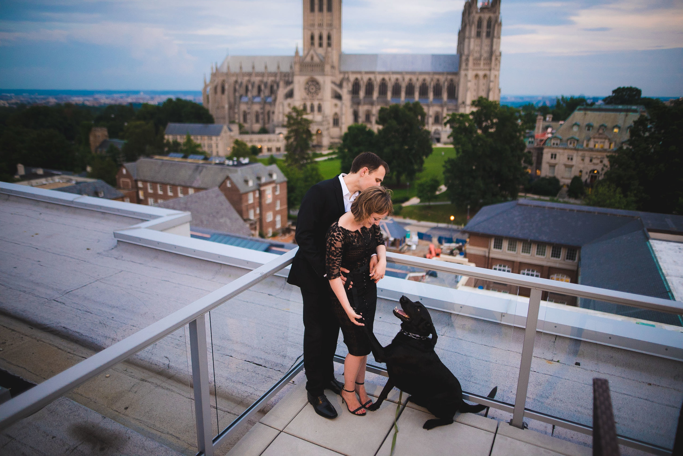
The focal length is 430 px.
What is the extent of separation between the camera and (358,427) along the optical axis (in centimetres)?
282

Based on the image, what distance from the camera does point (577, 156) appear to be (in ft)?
134

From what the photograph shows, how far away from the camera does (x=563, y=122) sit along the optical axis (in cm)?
4731

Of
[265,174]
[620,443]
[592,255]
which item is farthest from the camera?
[265,174]

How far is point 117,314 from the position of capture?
4207 millimetres

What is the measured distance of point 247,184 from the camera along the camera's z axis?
30297 millimetres

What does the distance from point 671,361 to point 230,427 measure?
2.56 m

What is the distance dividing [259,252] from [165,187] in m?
31.3

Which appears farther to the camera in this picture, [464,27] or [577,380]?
[464,27]

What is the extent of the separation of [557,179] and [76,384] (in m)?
45.4

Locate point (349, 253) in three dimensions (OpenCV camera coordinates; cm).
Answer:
(5, 17, 276)

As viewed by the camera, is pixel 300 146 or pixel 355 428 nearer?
pixel 355 428

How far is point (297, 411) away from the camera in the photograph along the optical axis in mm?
2945

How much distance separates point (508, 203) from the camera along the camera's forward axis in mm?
23922

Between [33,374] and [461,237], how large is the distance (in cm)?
2899

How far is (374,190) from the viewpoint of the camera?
2621 mm

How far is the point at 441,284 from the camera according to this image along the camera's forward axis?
3.18 meters

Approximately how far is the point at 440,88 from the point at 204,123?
4181cm

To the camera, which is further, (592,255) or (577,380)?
(592,255)

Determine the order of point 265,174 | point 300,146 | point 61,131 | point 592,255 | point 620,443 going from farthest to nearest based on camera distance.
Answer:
point 61,131 > point 300,146 > point 265,174 > point 592,255 > point 620,443

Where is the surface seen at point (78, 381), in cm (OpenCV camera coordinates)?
(-98, 57, 160)

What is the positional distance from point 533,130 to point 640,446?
8405cm

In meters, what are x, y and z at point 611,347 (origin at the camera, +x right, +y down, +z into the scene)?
(1.60, 0.71, 2.53)
